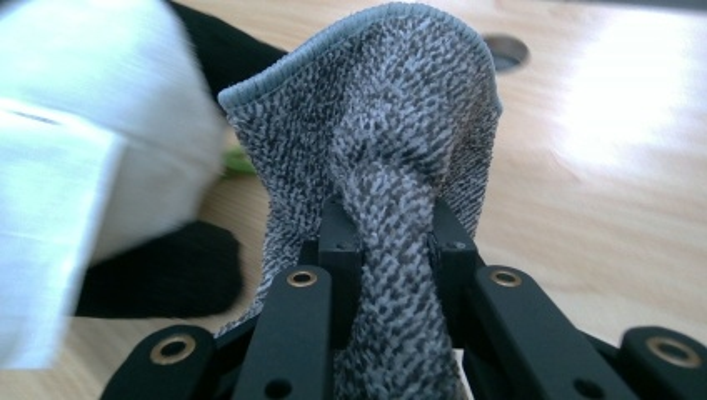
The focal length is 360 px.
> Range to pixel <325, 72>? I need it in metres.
0.090 metres
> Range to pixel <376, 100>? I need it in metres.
0.087 metres
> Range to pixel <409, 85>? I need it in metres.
0.085 metres
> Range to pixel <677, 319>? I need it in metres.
0.160 metres
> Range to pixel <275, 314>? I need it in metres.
0.061 metres
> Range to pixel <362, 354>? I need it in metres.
0.074 metres
